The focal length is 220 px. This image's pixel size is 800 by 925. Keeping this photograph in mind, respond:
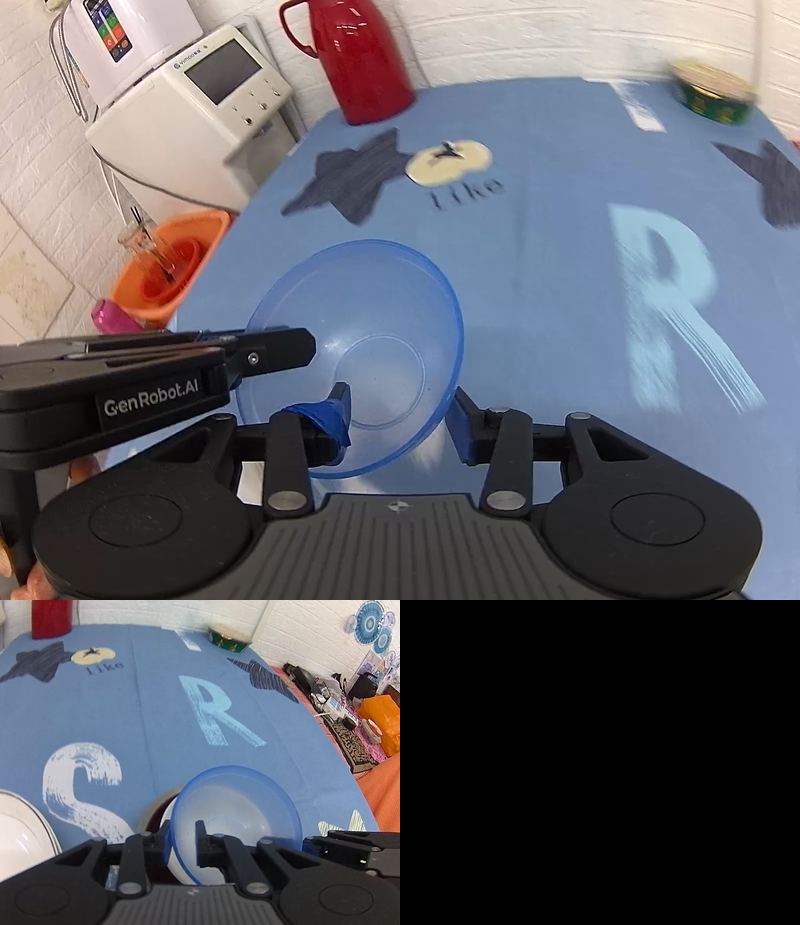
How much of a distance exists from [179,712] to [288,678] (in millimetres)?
741

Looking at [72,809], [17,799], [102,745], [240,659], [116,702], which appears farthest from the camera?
[240,659]

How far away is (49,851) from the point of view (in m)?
0.15

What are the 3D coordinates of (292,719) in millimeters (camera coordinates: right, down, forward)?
(217, -102, 474)

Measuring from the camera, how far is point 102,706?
0.32 metres

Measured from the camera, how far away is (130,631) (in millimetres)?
561

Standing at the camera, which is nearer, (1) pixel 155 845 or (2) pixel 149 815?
(1) pixel 155 845

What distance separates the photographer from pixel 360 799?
377mm

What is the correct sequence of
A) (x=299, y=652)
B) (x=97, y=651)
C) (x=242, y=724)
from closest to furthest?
(x=242, y=724) < (x=97, y=651) < (x=299, y=652)

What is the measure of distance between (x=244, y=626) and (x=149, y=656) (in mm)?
490

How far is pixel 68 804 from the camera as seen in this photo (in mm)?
208

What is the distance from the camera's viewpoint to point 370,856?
4.09 inches

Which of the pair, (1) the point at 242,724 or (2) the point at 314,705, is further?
(2) the point at 314,705

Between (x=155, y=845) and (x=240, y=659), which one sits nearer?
(x=155, y=845)

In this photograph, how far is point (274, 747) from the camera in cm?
37.9

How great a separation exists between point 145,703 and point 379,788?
2.849 ft

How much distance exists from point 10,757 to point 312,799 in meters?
0.47

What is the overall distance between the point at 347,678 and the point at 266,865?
1.50 meters

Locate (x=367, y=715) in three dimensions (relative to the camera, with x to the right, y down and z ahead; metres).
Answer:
(0.953, -0.278, 0.948)

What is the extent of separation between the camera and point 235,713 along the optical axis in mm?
408

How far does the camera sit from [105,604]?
52.5cm

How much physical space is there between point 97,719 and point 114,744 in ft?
0.20

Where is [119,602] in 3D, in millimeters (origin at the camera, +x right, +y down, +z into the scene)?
(-260, -532, 537)
